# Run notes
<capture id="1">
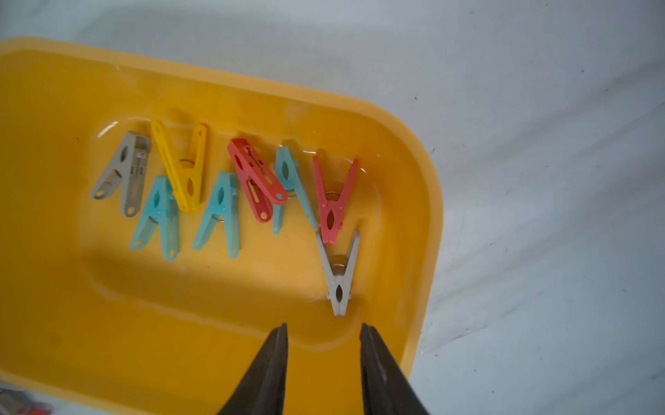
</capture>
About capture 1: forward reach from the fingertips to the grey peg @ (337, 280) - 6.1 cm
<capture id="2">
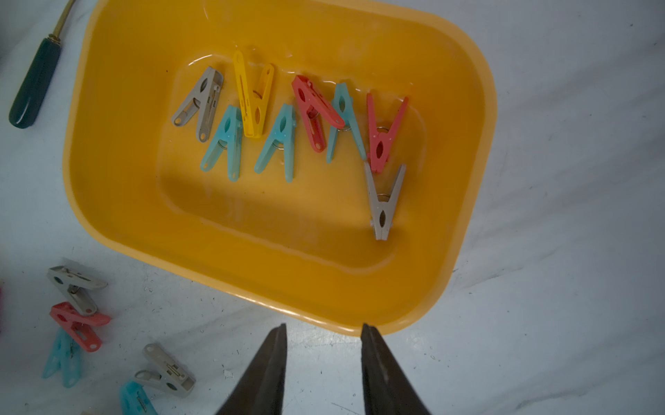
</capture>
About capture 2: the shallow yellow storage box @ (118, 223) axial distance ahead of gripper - 8.8 cm
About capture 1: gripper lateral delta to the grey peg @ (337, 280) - right 0.7 cm
